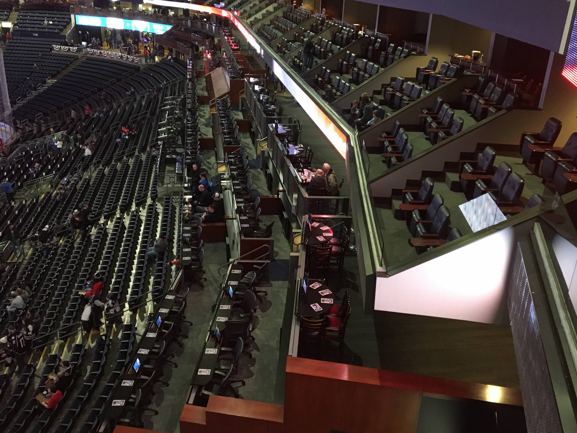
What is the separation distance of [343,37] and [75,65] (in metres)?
24.8

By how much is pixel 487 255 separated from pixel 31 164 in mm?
18718

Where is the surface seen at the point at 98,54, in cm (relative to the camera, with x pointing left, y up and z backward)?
(1270, 1082, -3375)

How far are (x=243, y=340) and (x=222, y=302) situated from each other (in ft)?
3.91

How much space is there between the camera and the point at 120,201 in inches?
515

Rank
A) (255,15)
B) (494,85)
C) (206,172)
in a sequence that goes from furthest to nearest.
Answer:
(255,15) > (206,172) > (494,85)

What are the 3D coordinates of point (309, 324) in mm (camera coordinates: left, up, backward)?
(-230, -1179, -5477)

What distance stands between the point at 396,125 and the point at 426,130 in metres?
0.54

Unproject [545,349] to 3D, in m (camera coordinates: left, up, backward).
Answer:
(-1.62, -0.84, -3.13)

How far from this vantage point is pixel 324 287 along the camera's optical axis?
5.93 meters

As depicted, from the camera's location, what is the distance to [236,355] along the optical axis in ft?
19.7

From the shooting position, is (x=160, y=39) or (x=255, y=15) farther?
(x=160, y=39)

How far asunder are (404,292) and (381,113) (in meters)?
4.61

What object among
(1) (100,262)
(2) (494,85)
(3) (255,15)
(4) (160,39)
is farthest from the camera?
(4) (160,39)

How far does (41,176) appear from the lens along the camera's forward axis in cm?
1793

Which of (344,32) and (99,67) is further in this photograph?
(99,67)

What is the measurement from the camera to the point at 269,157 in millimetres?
11294

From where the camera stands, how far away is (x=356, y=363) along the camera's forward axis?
17.6ft

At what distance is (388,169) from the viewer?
743cm

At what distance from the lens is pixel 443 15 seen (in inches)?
341

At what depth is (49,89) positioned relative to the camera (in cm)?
3060

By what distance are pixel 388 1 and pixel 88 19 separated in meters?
31.4
